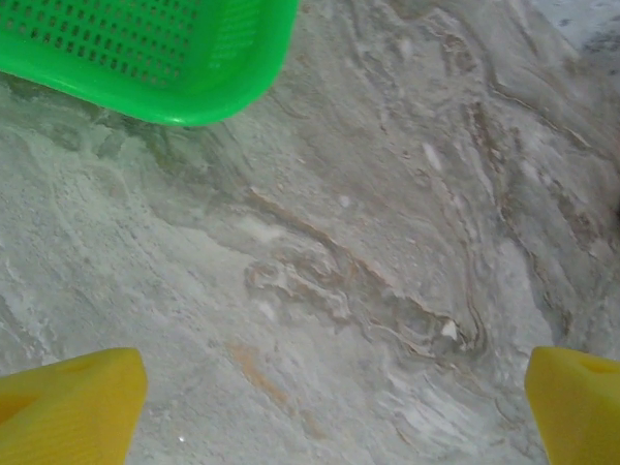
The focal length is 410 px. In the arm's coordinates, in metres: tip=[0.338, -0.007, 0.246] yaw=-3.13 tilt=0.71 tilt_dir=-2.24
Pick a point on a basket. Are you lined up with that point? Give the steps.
Basket: at (180, 47)
Where the gripper would land if lowered straight down: (184, 290)
Error right in the picture ≈ -0.010 m
Error up in the picture ≈ 0.178 m
Picture right, in the arm's axes = (cos(yaw), sin(yaw)) = (cos(-3.13), sin(-3.13)) = (-1.000, -0.012)
Picture up, in the arm's axes = (-sin(yaw), cos(yaw)) = (0.012, -1.000)
Move = error right × picture right + error up × picture up = -0.010 × (-1.000, -0.012) + 0.178 × (0.012, -1.000) = (0.012, -0.178) m
Target = tip + move = (0.338, -0.007) + (0.012, -0.178) = (0.350, -0.185) m
Distance to move = √(0.012² + (-0.178)²) = 0.178 m
Lined up (within 0.02 m)? 0.178 ≥ 0.02, so no
